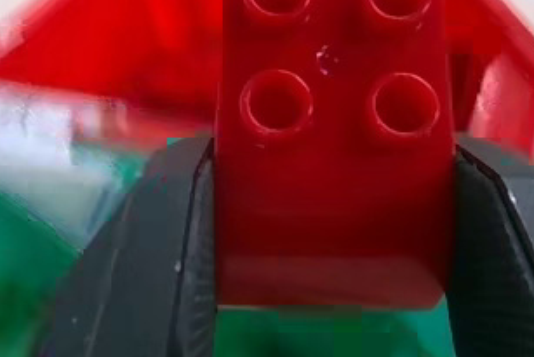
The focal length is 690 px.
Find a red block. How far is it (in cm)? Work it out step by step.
Location: (334, 101)
Opposite edges: (218, 109), (453, 113)
Apparent size = √((453 - 218)² + (113 - 109)²) = 235 px
Physical size ≈ 3.1 cm
Distance = focal length × physical size / apparent size = 690 × 3.1 / 235 = 9.1 cm
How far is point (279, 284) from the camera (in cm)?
9.1
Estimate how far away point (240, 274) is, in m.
0.09
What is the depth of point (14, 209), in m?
0.20
